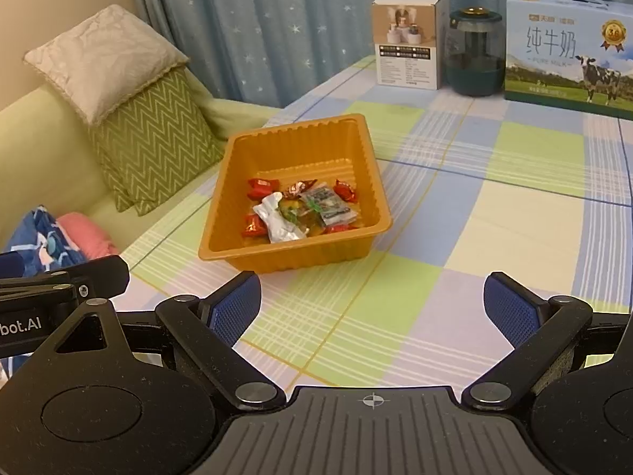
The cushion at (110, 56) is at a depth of 101.2 cm.
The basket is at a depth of 62.9 cm.
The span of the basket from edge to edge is 21.4 cm.
